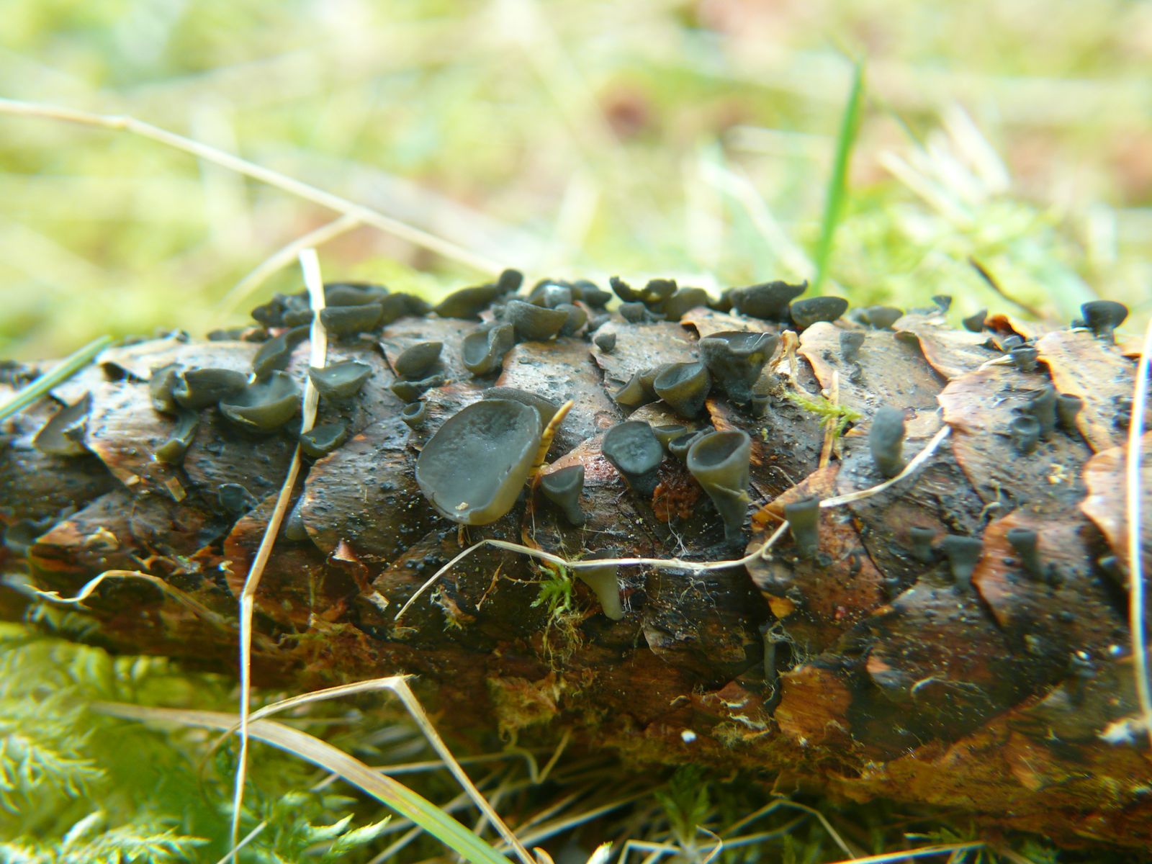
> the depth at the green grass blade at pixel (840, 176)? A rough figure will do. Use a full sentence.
Relative to the camera, the green grass blade at pixel (840, 176) sits at a depth of 107 mm.
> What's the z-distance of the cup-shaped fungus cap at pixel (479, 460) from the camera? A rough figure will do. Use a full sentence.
In this image, the depth of the cup-shaped fungus cap at pixel (479, 460) is roughly 63 mm.
